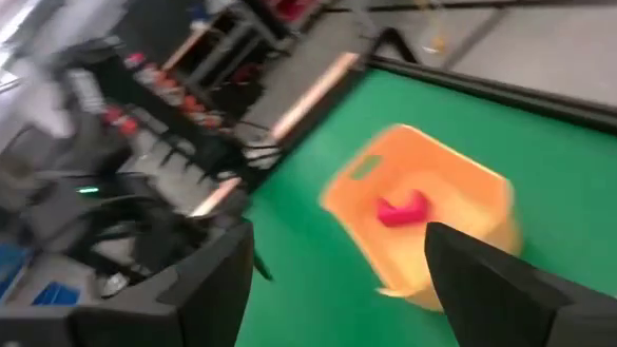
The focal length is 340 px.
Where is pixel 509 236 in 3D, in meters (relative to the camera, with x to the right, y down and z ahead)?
(0.176, 0.056, 0.298)

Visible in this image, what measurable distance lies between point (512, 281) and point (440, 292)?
3.0 centimetres

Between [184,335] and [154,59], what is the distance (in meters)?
4.110

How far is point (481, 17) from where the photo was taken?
189.8cm

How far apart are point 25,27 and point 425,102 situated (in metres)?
4.461

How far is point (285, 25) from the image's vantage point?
3.805m

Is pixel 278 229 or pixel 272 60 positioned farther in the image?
pixel 272 60

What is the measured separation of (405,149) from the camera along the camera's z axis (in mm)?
442

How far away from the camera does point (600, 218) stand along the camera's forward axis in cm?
28.9

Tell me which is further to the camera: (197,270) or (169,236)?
(169,236)

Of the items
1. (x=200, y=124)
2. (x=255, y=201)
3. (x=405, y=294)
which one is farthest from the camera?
(x=255, y=201)

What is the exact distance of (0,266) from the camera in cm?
288.9

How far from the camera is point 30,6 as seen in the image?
11.115ft

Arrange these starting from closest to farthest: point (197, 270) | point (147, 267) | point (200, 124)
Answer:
1. point (197, 270)
2. point (147, 267)
3. point (200, 124)

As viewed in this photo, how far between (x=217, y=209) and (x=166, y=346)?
77.9cm

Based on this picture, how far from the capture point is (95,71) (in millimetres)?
528

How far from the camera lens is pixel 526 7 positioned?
5.524 ft

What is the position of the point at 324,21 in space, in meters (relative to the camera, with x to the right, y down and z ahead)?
(0.174, -1.691, 3.822)

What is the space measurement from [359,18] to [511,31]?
1.251 metres

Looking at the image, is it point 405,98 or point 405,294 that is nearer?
point 405,294

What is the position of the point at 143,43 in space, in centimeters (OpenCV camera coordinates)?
(-172.6, -135.8, 355.5)

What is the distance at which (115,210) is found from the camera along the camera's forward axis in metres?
0.336
